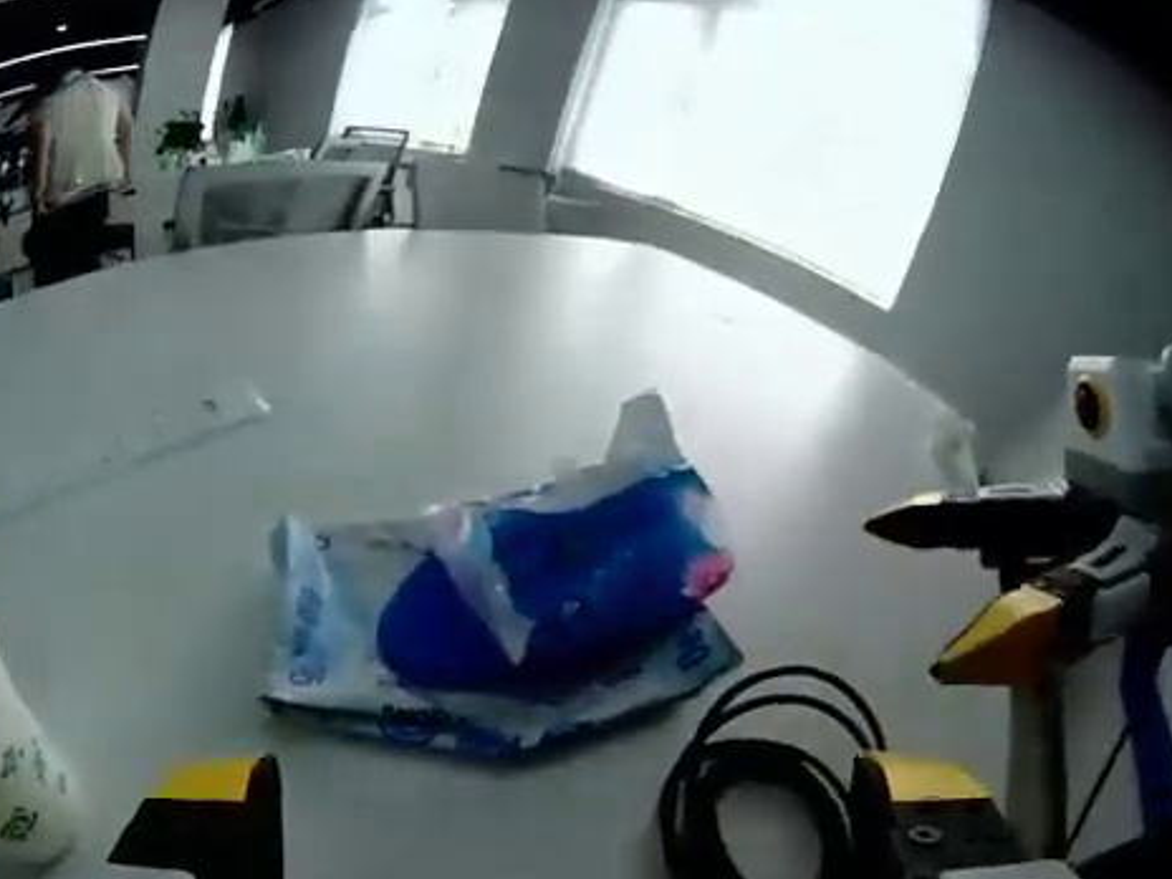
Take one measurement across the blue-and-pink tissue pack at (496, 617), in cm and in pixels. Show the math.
Physical size ≈ 11.3 cm
Edges: (458, 504), (542, 748)
Size in the image = √((542 − 458)² + (748 − 504)²) = 258 px
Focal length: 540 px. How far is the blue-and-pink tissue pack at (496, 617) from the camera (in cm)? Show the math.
Depth = focal length × physical size / size in the image = 540 × 11.3 / 258 = 23.7 cm
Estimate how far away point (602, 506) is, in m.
0.24
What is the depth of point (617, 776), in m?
0.21
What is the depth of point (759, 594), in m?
0.32
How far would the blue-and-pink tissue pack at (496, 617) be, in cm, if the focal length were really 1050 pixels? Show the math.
Depth = focal length × physical size / size in the image = 1050 × 11.3 / 258 = 46.0 cm
